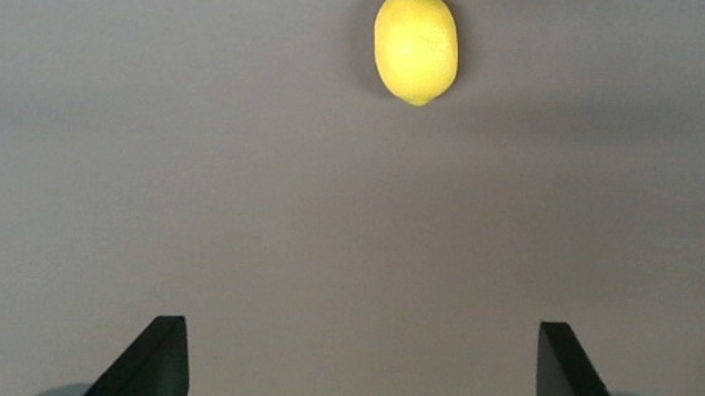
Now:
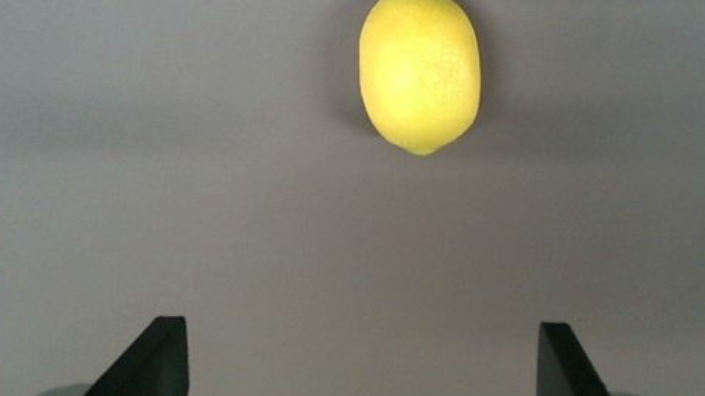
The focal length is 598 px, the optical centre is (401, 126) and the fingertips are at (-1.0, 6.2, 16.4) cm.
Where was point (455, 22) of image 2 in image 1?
[439, 11]
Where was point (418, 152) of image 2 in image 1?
[415, 103]
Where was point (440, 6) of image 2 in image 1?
[429, 1]
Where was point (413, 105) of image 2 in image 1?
[411, 66]
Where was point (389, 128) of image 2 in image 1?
[394, 83]
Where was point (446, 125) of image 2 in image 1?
[433, 81]
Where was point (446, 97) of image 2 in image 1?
[433, 61]
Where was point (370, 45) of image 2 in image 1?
[383, 26]
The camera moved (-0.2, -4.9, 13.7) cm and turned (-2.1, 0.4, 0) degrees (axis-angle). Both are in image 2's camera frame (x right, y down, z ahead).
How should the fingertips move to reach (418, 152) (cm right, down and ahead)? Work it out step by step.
Match in image 1: (415, 103)
Lens distortion: small
Corrected for the turn = (415, 103) rotated by (2.1, -0.4, 0) degrees = (411, 81)
Parallax in y = 81 - 152 = -71 px
Pixels from centre = 81 - 126 = -45 px
Depth = (focal length * move down - pixels from centre * move ahead) / parallax = (598 * (-4.9) - (-45) * 13.7) / (-71) = (-2930.2 - (-616.5)) / (-71) = -2313.7 / (-71) = 32.6 cm
Right of the camera = (x - centre x) * depth / focal length = (418 - 401) * 32.6 / 598 = 0.9 cm
Down from the camera = (y - centre y) * depth / focal length = (152 - 126) * 32.6 / 598 = 1.4 cm
From the fingertips = (right, down, depth) - fingertips = (0.9, 1.4, 32.6) - (-1.0, 6.2, 16.4) = (1.9, -4.8, 16.2) cm
Would the fingertips close on that exact spot? no
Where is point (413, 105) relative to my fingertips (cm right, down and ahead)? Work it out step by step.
Match in image 1: (411, 66)
Lens distortion: small
Corrected for the turn = (411, 66) rotated by (2.1, -0.4, 0) degrees = (407, 44)
Parallax in y = 44 - 105 = -61 px
Pixels from centre = 44 - 126 = -82 px
Depth = (focal length * move down - pixels from centre * move ahead) / parallax = (598 * (-4.9) - (-82) * 13.7) / (-61) = (-2930.2 - (-1123.4)) / (-61) = -1806.8 / (-61) = 29.6 cm
Right of the camera = (x - centre x) * depth / focal length = (413 - 401) * 29.6 / 598 = 0.6 cm
Down from the camera = (y - centre y) * depth / focal length = (105 - 126) * 29.6 / 598 = -1.0 cm
From the fingertips = (right, down, depth) - fingertips = (0.6, -1.0, 29.6) - (-1.0, 6.2, 16.4) = (1.6, -7.2, 13.2) cm
Would the fingertips close on that exact spot? no
